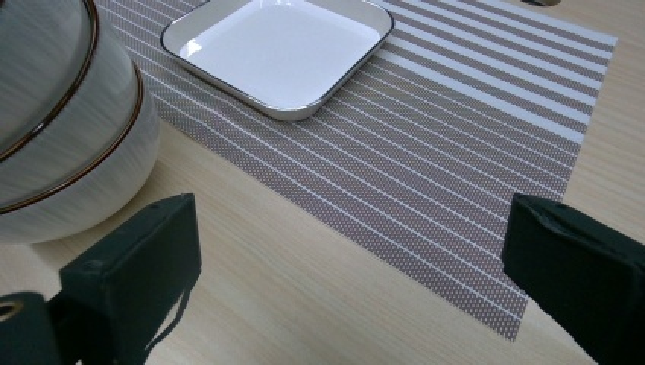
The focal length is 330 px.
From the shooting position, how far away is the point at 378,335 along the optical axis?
16.3cm

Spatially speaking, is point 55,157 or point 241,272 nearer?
point 55,157

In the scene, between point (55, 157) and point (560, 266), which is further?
point (55, 157)

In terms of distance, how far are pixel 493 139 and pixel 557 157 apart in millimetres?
43

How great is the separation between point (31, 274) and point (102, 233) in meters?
0.04

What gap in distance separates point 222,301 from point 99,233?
8.5 centimetres

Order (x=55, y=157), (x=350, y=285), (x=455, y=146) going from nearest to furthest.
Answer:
(x=55, y=157) < (x=350, y=285) < (x=455, y=146)

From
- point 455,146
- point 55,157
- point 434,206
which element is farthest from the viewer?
point 455,146

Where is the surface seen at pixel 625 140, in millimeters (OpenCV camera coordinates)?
(215, -29, 232)

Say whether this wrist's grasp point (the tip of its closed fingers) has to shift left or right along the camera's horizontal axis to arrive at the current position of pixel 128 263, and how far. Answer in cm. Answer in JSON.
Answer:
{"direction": "left", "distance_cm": 4.5}

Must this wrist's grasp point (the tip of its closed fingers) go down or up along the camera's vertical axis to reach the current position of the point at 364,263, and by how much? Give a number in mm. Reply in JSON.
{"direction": "down", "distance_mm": 38}

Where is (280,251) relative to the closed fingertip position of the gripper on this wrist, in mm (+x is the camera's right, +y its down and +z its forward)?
(-32, 32, 73)

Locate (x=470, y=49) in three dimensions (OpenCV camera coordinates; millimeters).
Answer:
(129, -115, 285)

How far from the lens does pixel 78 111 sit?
124 mm

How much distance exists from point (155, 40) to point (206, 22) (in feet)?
0.15

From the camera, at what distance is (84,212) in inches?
5.98

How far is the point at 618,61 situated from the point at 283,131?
0.951 feet

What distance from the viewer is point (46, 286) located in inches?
6.83

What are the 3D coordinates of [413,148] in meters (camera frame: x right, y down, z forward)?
(0.062, -0.023, 0.225)

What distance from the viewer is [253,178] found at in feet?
0.69

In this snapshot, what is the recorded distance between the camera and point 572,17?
1.036ft

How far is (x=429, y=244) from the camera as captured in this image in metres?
0.19

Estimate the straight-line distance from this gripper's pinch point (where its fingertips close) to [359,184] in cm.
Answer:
9.8

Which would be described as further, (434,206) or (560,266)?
(434,206)

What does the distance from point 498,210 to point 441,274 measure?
5.8cm

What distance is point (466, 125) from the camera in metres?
0.24

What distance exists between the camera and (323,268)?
18.0 centimetres
